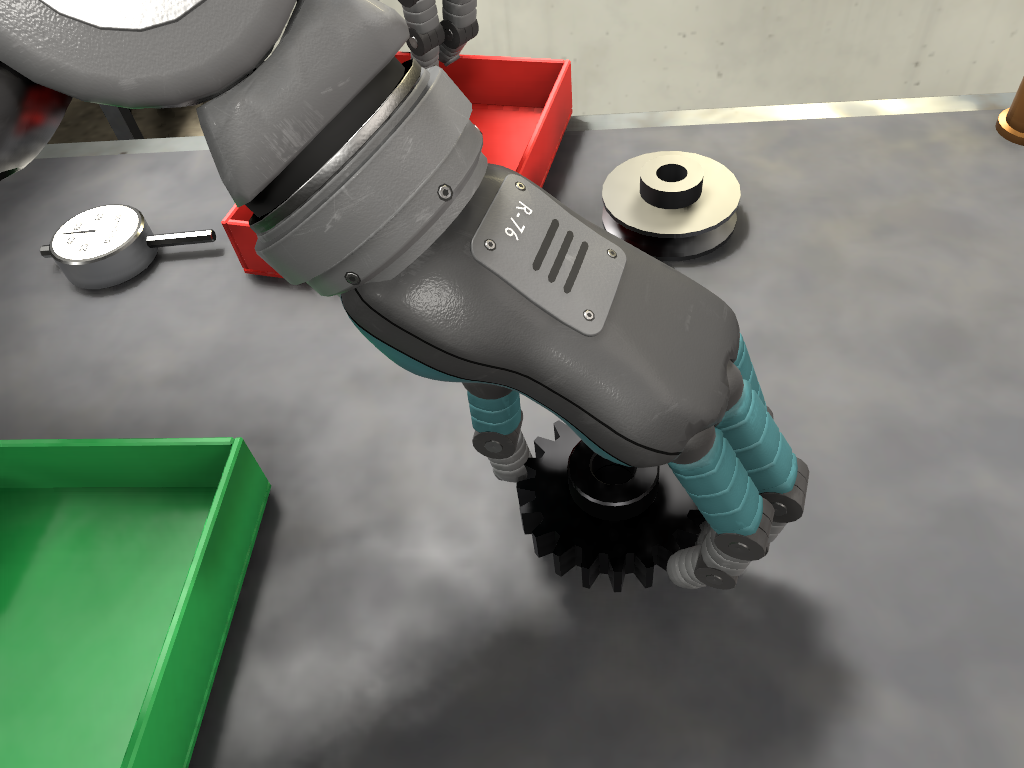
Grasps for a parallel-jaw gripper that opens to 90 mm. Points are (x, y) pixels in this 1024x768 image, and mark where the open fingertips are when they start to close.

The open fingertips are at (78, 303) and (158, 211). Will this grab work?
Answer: Yes

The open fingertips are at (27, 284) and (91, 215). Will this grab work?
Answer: No

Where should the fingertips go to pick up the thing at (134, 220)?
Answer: [[74, 303], [154, 211]]

